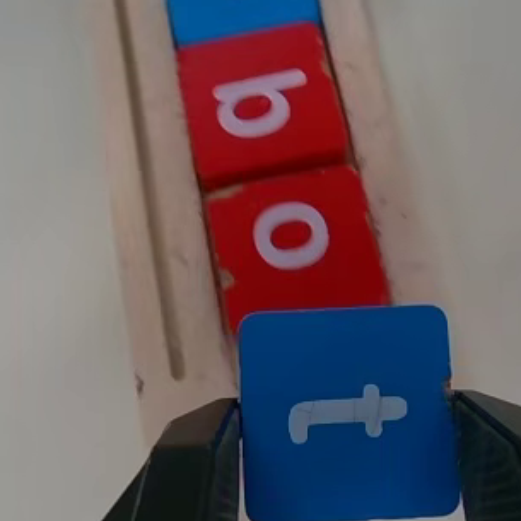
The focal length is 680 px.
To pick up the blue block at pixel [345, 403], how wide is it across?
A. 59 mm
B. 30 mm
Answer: B. 30 mm
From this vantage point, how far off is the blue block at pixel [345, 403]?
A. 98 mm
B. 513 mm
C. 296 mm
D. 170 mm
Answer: A. 98 mm
